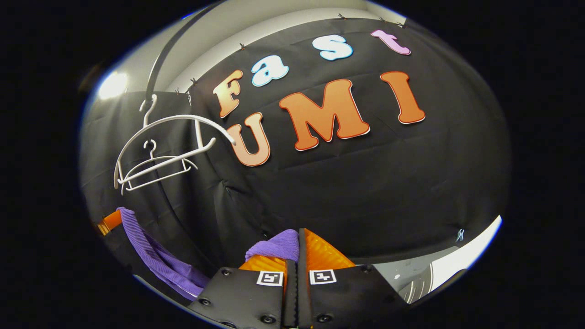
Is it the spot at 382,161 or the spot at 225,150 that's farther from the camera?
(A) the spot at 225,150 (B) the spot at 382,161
(A)
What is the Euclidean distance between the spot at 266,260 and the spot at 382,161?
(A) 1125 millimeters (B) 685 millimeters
(B)
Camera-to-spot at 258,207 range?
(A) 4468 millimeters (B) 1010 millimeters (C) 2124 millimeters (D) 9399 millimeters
(B)
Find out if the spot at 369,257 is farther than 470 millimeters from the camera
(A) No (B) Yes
(B)
